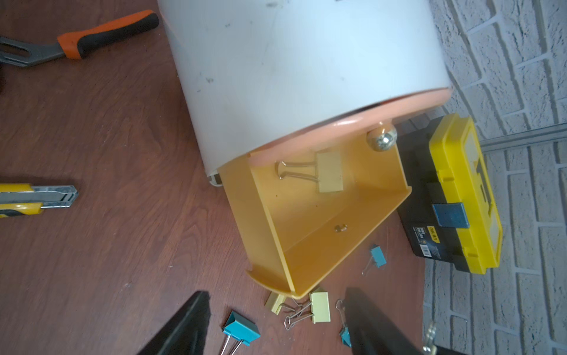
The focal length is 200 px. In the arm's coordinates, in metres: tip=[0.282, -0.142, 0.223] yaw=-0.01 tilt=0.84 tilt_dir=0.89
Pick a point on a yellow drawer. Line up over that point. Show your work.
Yellow drawer: pixel (288, 217)
Spot straight below the gripper: (189, 242)
Gap right in the picture: about 0.086 m
Gap up in the picture: about 0.031 m
Picture right, in the arm's axes = (cos(yaw), sin(yaw)) = (cos(-0.01), sin(-0.01)) = (1.000, -0.010)
Picture up, in the arm's axes = (-sin(yaw), cos(yaw)) = (0.010, 1.000)
Move = gap right * picture right + gap up * picture up = 0.086 * (1.000, -0.010) + 0.031 * (0.010, 1.000) = (0.086, 0.030) m
New position = tip + move = (0.282, -0.142) + (0.086, 0.030) = (0.368, -0.112) m
Distance to move = sqrt(0.086^2 + 0.030^2) = 0.091 m
Lined up before moving (within 0.02 m)? 0.091 >= 0.02, so no
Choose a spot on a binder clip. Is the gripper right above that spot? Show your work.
Binder clip: pixel (239, 328)
Spot straight below the gripper: (189, 242)
Gap right in the picture: about 0.069 m
Gap up in the picture: about -0.113 m
Picture right, in the arm's axes = (cos(yaw), sin(yaw)) = (cos(-0.01), sin(-0.01)) = (1.000, -0.010)
Picture up, in the arm's axes = (-sin(yaw), cos(yaw)) = (0.010, 1.000)
Move = gap right * picture right + gap up * picture up = 0.069 * (1.000, -0.010) + (-0.113) * (0.010, 1.000) = (0.068, -0.114) m
New position = tip + move = (0.282, -0.142) + (0.068, -0.114) = (0.350, -0.256) m
Distance to move = sqrt(0.068^2 + (-0.114)^2) = 0.133 m
Lined up (within 0.02 m)? 0.133 >= 0.02, so no
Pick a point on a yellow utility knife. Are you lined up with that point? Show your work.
Yellow utility knife: pixel (48, 196)
Spot straight below the gripper: (189, 242)
Gap right in the picture: about -0.133 m
Gap up in the picture: about 0.052 m
Picture right, in the arm's axes = (cos(yaw), sin(yaw)) = (cos(-0.01), sin(-0.01)) = (1.000, -0.010)
Picture up, in the arm's axes = (-sin(yaw), cos(yaw)) = (0.010, 1.000)
Move = gap right * picture right + gap up * picture up = -0.133 * (1.000, -0.010) + 0.052 * (0.010, 1.000) = (-0.132, 0.053) m
New position = tip + move = (0.282, -0.142) + (-0.132, 0.053) = (0.150, -0.089) m
Distance to move = sqrt((-0.132)^2 + 0.053^2) = 0.142 m
Lined up (within 0.02 m)? 0.142 >= 0.02, so no
